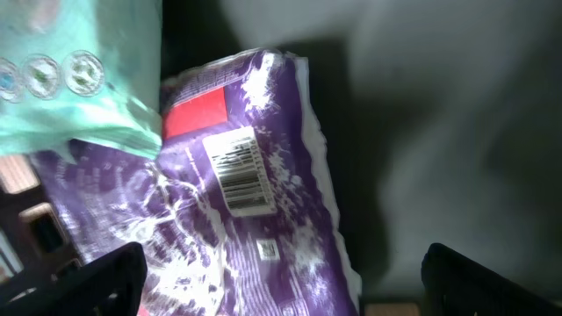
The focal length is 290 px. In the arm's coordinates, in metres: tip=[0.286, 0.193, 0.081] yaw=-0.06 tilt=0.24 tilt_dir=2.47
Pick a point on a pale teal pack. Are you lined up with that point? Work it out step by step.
Pale teal pack: at (81, 44)
Where the gripper would land: (288, 233)
Error right in the image ≈ -0.075 m
Error up in the image ≈ 0.069 m
Image right, in the arm's axes = (cos(yaw), sin(yaw)) = (cos(-0.06), sin(-0.06)) = (0.998, -0.060)
Image up, in the arm's axes = (-sin(yaw), cos(yaw)) = (0.060, 0.998)
Move = error right · image right + error up · image up = -0.075 · (0.998, -0.060) + 0.069 · (0.060, 0.998) = (-0.071, 0.073) m
Goal = tip + move = (0.286, 0.193) + (-0.071, 0.073) = (0.215, 0.266) m
Distance to move = √((-0.071)² + 0.073²) = 0.102 m
Lined up (within 0.02 m)? 0.102 ≥ 0.02, so no
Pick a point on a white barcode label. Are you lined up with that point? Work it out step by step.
White barcode label: at (231, 146)
Where the gripper would land: (288, 233)
Error right in the image ≈ -0.022 m
Error up in the image ≈ 0.033 m
Image right, in the arm's axes = (cos(yaw), sin(yaw)) = (cos(-0.06), sin(-0.06)) = (0.998, -0.060)
Image up, in the arm's axes = (-sin(yaw), cos(yaw)) = (0.060, 0.998)
Move = error right · image right + error up · image up = -0.022 · (0.998, -0.060) + 0.033 · (0.060, 0.998) = (-0.020, 0.034) m
Goal = tip + move = (0.286, 0.193) + (-0.020, 0.034) = (0.266, 0.227) m
Distance to move = √((-0.020)² + 0.034²) = 0.039 m
Lined up (within 0.02 m)? 0.039 ≥ 0.02, so no
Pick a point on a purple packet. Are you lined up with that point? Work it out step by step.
Purple packet: at (225, 206)
Where the gripper would land: (288, 233)
Error right in the image ≈ -0.026 m
Error up in the image ≈ 0.006 m
Image right, in the arm's axes = (cos(yaw), sin(yaw)) = (cos(-0.06), sin(-0.06)) = (0.998, -0.060)
Image up, in the arm's axes = (-sin(yaw), cos(yaw)) = (0.060, 0.998)
Move = error right · image right + error up · image up = -0.026 · (0.998, -0.060) + 0.006 · (0.060, 0.998) = (-0.026, 0.008) m
Goal = tip + move = (0.286, 0.193) + (-0.026, 0.008) = (0.260, 0.201) m
Distance to move = √((-0.026)² + 0.008²) = 0.027 m
Lined up (within 0.02 m)? 0.027 ≥ 0.02, so no
